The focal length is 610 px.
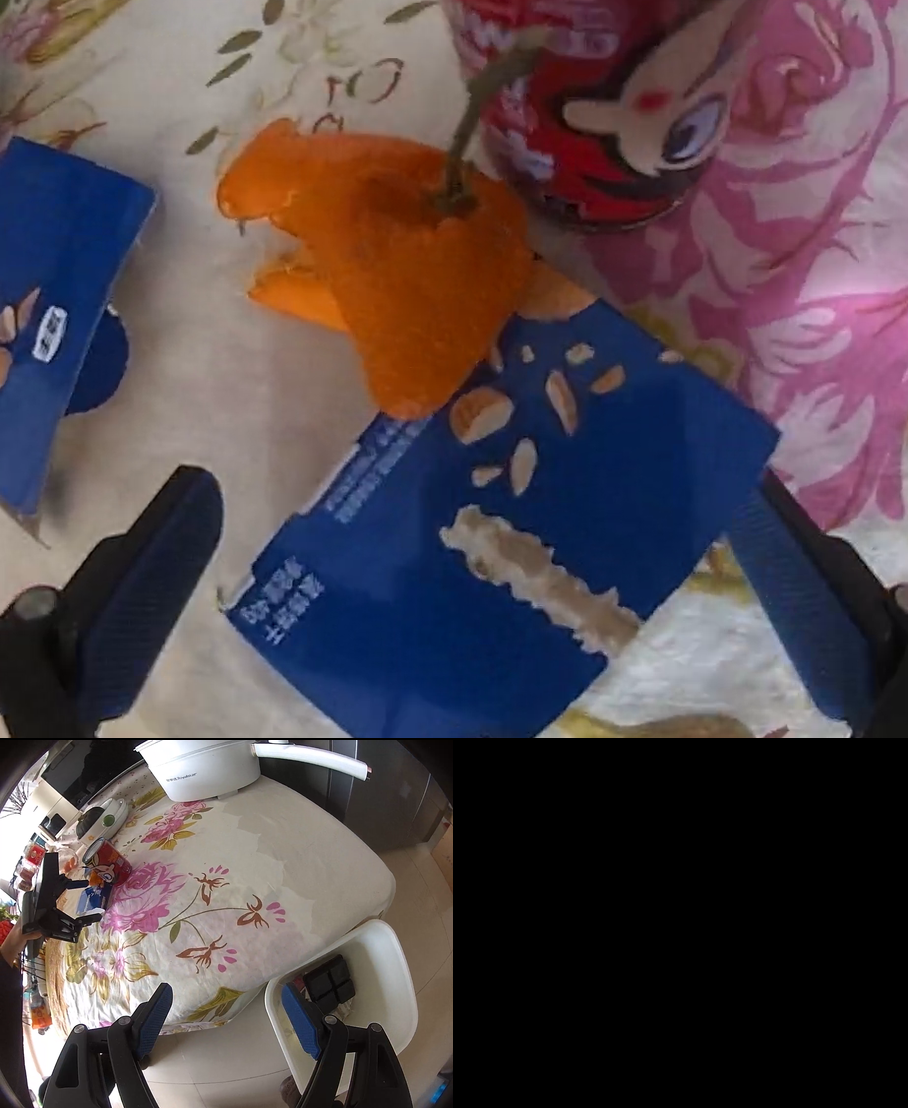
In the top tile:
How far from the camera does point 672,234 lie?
0.381 ft

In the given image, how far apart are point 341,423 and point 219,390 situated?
0.03 m

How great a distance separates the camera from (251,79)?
0.465ft

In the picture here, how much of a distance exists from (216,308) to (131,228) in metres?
0.03

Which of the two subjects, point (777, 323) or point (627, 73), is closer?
point (627, 73)

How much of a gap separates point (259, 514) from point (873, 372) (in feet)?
0.45

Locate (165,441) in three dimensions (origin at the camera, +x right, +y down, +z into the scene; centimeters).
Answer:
(-6.9, 1.9, 13.3)

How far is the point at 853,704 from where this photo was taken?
0.06m

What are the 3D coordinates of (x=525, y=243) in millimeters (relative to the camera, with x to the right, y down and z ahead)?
(11, -20, 93)

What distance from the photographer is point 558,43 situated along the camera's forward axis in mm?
63

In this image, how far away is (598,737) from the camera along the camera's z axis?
4.25 inches

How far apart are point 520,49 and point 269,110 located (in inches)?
3.73

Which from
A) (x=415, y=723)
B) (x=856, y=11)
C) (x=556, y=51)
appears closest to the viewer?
(x=556, y=51)

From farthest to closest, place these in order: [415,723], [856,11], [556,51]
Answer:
[856,11] > [415,723] > [556,51]

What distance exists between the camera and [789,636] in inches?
3.07

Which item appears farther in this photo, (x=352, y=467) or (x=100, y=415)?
(x=100, y=415)

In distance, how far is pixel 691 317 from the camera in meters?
0.12

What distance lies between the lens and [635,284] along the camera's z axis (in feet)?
0.39

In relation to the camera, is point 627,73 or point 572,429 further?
point 572,429

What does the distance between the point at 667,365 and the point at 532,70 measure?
52mm

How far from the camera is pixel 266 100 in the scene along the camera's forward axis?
0.458 ft

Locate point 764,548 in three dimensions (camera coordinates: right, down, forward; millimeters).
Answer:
(51, 31, 89)

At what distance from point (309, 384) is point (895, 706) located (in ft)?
0.40
